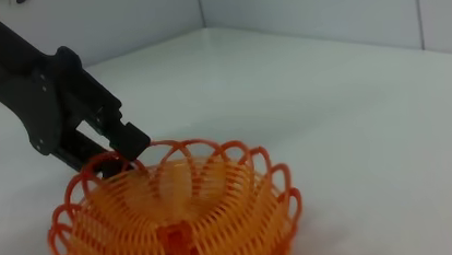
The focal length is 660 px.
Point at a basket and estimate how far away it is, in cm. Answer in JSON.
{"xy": [178, 244], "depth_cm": 37.2}
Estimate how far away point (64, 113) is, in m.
0.410
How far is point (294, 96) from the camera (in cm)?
59.3
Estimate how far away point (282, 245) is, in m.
0.291
